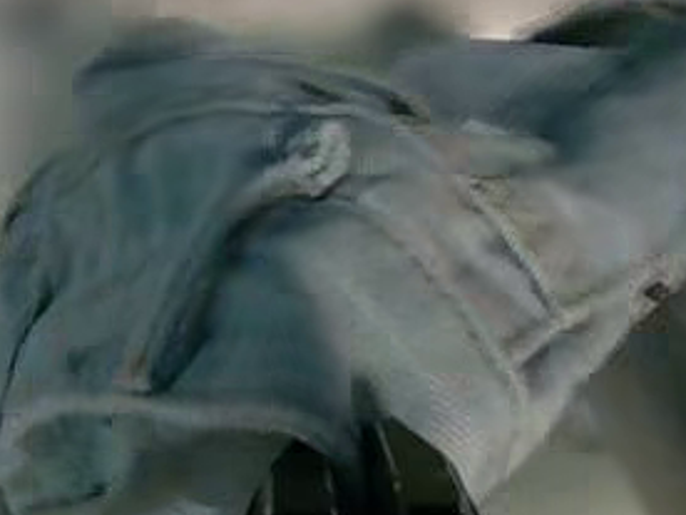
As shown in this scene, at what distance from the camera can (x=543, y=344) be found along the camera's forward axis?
15.0 cm

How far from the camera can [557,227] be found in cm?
16.2

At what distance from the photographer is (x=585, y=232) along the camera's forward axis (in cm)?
17.7

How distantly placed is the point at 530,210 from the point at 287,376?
2.32 inches

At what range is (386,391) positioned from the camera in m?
0.129

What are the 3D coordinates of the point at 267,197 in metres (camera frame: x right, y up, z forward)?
(-0.011, 0.008, 0.147)

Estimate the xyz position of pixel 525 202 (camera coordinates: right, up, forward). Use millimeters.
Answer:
(29, 8, 165)

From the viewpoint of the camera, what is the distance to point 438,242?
0.479 ft

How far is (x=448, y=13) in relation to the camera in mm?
579

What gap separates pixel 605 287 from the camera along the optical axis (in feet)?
0.548

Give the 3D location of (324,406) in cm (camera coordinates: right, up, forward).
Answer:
(-0.2, -1.8, 11.7)

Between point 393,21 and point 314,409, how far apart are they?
19.19 inches

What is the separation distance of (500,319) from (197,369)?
0.045m

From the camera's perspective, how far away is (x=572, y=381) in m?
0.153

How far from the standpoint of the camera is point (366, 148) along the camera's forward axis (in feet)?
0.496
